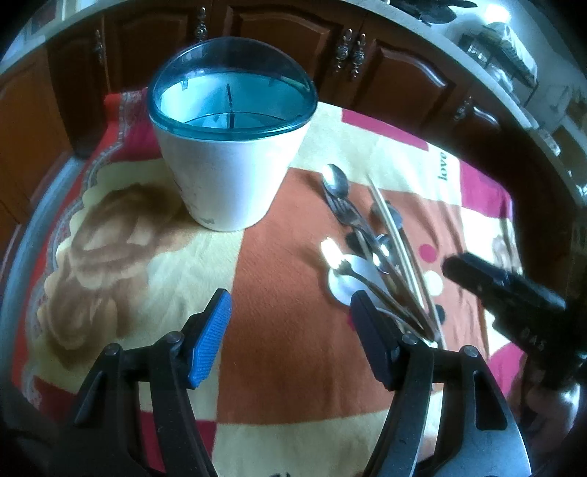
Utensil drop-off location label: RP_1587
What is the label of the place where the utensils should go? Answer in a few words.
RP_1587
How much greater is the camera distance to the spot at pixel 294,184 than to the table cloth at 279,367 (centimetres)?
Approx. 9.7cm
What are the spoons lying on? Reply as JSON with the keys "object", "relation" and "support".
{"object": "spoons", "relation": "on", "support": "tablecloth"}
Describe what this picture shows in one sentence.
A view from above of a table with a colourful patterned cloth, holding a white container with a clear blue top and a pile of spoons and other utensils, with dark wooden cabinets behind and black gripper parts at the bottom.
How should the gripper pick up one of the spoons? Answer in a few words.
Grip it by the handle
